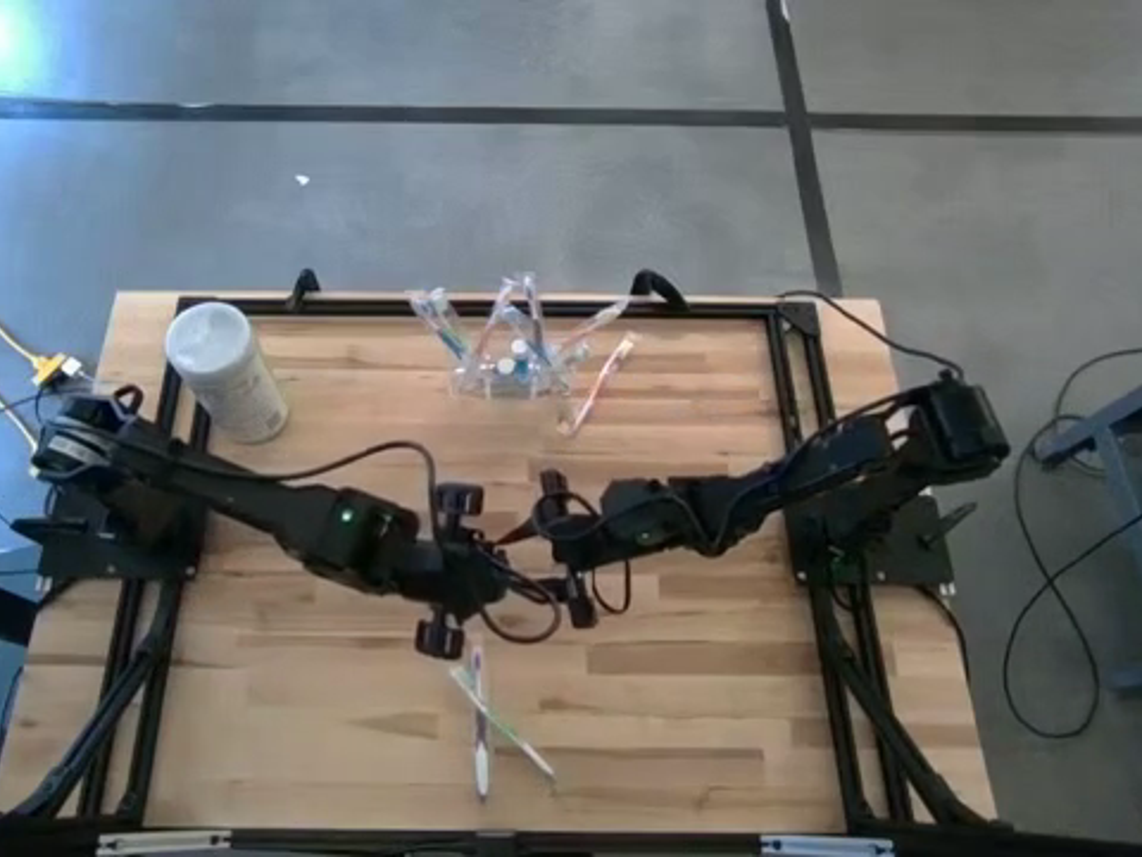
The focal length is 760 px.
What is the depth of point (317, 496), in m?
0.657
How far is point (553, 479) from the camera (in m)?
0.880
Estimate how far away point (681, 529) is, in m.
0.799
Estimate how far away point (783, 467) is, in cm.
75.6
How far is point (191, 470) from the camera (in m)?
0.642
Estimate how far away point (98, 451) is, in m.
0.683
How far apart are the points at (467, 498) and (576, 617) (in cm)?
18.6
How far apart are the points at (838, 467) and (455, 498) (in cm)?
37.2
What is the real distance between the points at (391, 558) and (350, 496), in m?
0.065
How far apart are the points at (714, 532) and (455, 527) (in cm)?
27.4
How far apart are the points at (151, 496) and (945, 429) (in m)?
0.839
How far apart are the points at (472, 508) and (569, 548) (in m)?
0.113
